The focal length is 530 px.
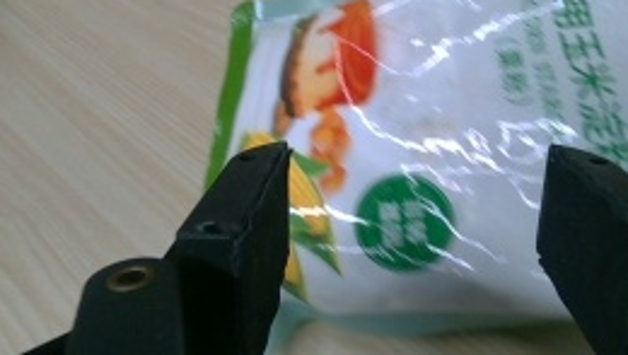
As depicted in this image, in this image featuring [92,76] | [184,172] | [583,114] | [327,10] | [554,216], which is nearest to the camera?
[554,216]

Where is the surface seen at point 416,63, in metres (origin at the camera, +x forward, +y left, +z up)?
(0.144, -0.029, 0.032)

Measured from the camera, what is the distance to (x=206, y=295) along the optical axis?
7.3cm

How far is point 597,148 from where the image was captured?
12.7cm

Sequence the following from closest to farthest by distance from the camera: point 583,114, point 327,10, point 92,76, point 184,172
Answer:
point 583,114 < point 327,10 < point 184,172 < point 92,76

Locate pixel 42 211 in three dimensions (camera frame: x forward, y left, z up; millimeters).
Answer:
(227, 111, -13)

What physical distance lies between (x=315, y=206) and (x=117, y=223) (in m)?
0.105

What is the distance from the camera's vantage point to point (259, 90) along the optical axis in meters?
0.167

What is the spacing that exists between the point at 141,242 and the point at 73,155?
0.058 m

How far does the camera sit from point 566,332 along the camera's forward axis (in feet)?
0.483

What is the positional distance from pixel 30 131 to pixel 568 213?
0.236m

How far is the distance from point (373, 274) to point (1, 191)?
0.181 meters

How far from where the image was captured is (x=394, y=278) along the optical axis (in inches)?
5.28

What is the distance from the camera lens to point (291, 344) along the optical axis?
0.565 ft

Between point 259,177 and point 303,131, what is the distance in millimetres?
63

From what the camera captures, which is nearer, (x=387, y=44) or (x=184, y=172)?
(x=387, y=44)

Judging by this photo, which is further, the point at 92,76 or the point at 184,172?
the point at 92,76

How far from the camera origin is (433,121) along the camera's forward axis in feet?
0.451

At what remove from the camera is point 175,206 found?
0.678 feet

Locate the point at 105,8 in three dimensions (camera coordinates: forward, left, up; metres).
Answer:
(0.267, 0.104, 0.085)

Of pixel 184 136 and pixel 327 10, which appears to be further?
pixel 184 136

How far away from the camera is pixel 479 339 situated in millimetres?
154

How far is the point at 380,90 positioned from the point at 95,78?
15.9cm
